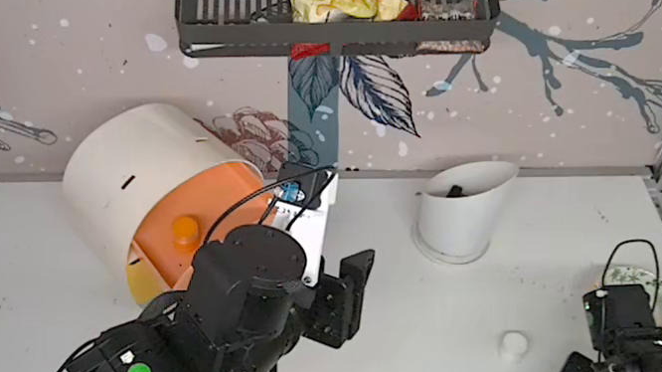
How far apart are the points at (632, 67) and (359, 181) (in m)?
0.47
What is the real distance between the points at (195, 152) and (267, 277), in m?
0.52
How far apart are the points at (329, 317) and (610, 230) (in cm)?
76.7
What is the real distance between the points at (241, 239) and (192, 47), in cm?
50.2
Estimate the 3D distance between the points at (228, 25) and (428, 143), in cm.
45.0
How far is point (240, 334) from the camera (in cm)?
47.7
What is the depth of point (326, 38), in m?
0.90
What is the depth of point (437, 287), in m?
1.08
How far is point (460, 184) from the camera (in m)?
1.10
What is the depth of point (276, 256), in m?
0.47
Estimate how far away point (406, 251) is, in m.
1.14
